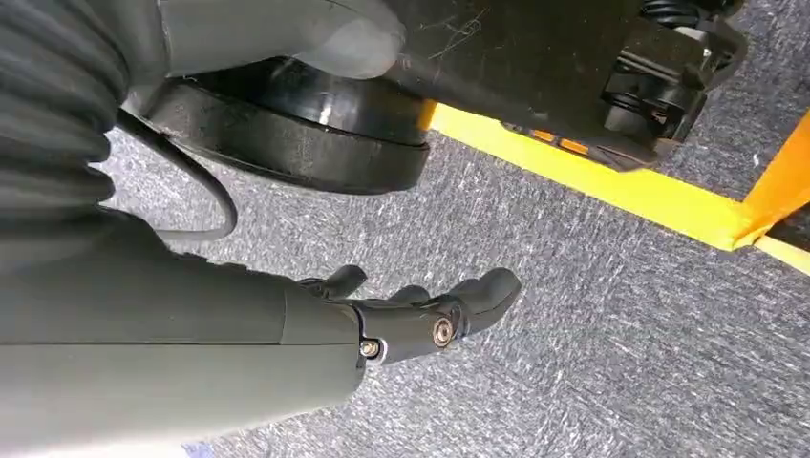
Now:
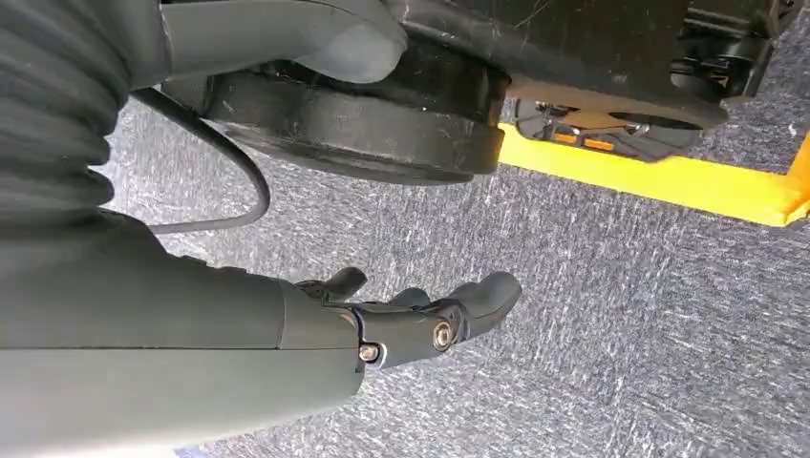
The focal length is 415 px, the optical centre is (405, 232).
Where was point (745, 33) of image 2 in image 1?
[678, 82]
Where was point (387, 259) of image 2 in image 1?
[357, 229]
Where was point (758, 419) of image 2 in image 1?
[675, 423]
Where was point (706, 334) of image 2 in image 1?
[643, 341]
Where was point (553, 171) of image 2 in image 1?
[527, 166]
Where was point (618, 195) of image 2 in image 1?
[585, 198]
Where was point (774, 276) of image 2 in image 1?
[713, 296]
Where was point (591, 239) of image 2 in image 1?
[554, 237]
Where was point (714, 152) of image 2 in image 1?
[681, 170]
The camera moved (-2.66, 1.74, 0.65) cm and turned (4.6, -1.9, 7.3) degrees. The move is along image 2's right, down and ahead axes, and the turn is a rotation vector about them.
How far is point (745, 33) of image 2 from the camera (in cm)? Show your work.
Match in image 1: (678, 82)
Lens distortion: small
Corrected for the turn = (678, 82) rotated by (-4.6, 1.9, -7.3) degrees = (671, 82)
Parallax in x = 671 - 745 = -74 px
Pixels from centre = 671 - 405 = 266 px
Depth = (focal length * move right - pixels from centre * move ahead) / parallax = (415 * (-2.66) - 266 * 0.65) / (-74) = (-1103.9 - 172.9) / (-74) = -1276.8 / (-74) = 17.3 cm
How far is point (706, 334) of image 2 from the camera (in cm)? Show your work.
Match in image 1: (643, 341)
Lens distortion: small
Corrected for the turn = (643, 341) rotated by (-4.6, 1.9, -7.3) degrees = (682, 346)
Parallax in x = 682 - 706 = -24 px
Pixels from centre = 682 - 405 = 277 px
Depth = (focal length * move right - pixels from centre * move ahead) / parallax = (415 * (-2.66) - 277 * 0.65) / (-24) = (-1103.9 - 180.05) / (-24) = -1283.95 / (-24) = 53.5 cm
